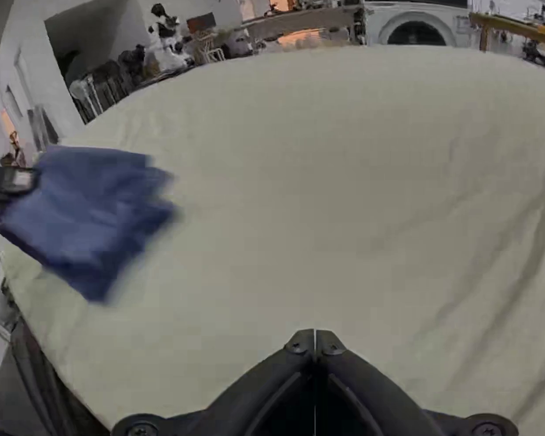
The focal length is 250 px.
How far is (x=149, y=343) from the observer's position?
0.539ft

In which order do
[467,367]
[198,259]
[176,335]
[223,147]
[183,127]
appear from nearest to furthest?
[467,367], [176,335], [198,259], [223,147], [183,127]

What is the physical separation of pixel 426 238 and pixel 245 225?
0.147 metres

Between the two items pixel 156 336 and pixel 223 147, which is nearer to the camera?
pixel 156 336

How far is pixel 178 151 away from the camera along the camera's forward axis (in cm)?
36.4

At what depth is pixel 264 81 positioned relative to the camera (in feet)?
1.785

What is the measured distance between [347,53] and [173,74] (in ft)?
2.644

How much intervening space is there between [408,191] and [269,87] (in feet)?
1.388

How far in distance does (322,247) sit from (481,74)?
62.9cm

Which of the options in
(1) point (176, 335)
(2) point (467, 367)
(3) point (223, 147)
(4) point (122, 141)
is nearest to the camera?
(2) point (467, 367)

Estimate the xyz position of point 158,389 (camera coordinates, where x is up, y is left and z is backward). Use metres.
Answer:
(-0.117, 0.085, -0.139)

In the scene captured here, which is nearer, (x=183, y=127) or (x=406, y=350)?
(x=406, y=350)

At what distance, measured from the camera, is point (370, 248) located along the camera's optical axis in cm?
16.6

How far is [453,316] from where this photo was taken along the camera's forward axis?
11.6 cm

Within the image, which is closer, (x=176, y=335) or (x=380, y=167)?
(x=176, y=335)

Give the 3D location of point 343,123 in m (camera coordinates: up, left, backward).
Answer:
(0.124, -0.089, -0.301)

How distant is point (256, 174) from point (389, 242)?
0.156 metres

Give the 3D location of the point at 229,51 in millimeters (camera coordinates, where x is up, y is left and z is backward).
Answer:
(3935, 1160, -5101)

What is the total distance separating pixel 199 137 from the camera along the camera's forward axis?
0.379 m

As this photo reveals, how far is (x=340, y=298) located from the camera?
14.8 centimetres

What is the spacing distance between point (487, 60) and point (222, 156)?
2.904 ft

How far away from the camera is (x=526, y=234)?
0.124 metres

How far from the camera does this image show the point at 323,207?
0.205 m
